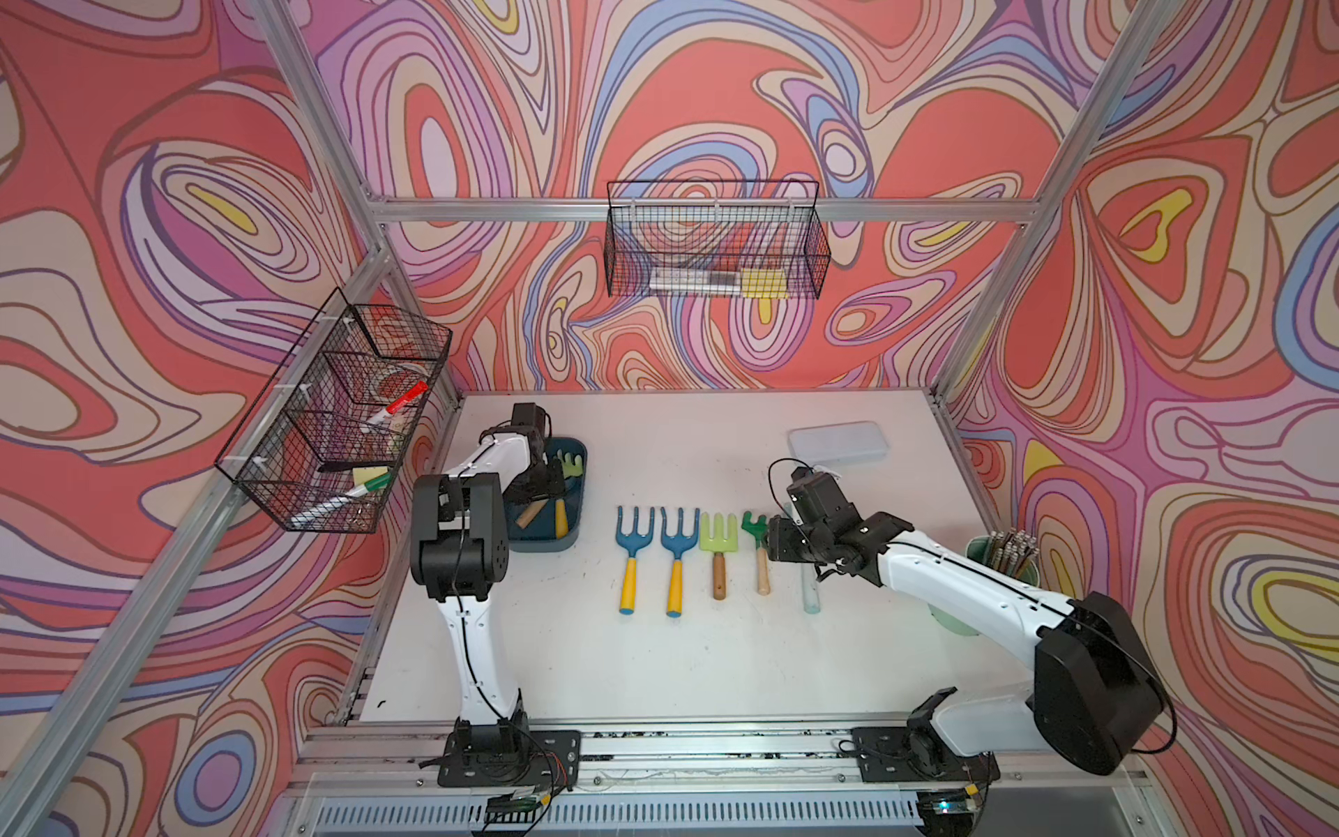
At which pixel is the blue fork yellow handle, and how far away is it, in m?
(678, 543), 0.974 m
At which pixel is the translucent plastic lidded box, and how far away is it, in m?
(833, 442), 1.106 m
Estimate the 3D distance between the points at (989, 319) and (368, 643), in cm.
137.0
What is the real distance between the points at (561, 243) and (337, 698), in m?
0.888
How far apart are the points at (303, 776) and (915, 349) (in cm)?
137.6
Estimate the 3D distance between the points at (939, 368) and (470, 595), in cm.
113.6
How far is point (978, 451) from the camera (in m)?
1.134
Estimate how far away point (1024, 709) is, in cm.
49.5
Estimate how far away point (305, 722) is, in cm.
77.3
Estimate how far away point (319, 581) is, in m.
0.811
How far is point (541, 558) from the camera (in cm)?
96.5
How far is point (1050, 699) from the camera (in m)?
0.439
